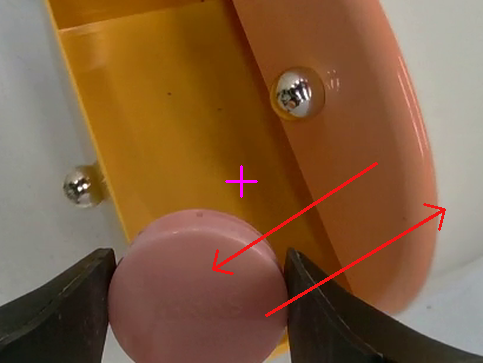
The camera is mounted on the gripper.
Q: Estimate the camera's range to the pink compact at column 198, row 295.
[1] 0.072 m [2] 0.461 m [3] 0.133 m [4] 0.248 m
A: 3
